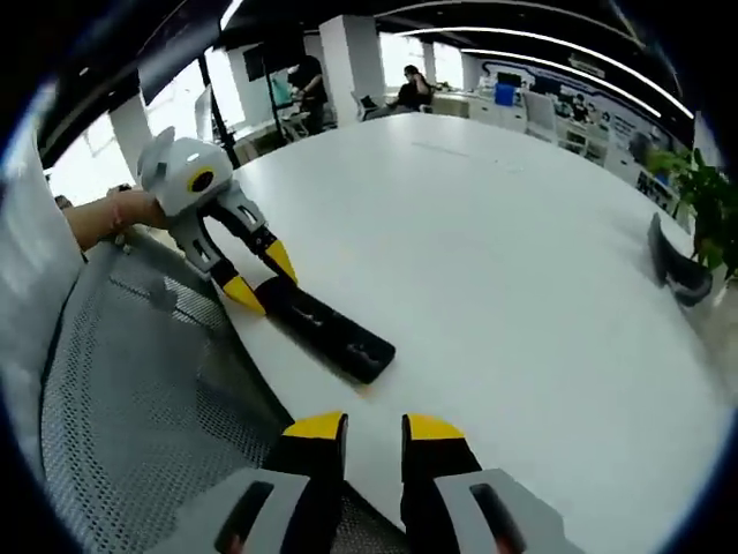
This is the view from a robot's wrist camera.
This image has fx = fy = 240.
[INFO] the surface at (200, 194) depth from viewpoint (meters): 0.162
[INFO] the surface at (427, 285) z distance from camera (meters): 0.225
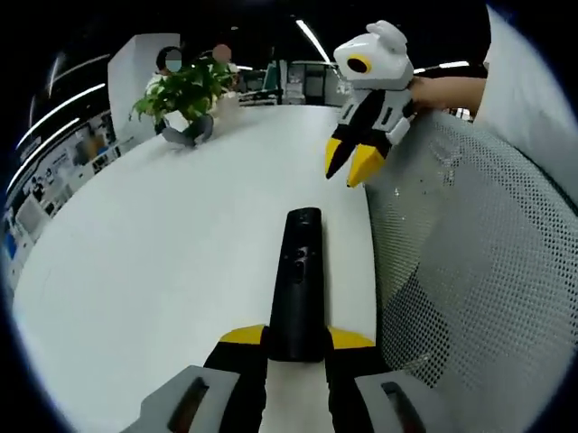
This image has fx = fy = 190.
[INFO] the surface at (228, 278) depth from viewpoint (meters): 0.161
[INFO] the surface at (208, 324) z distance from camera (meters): 0.127
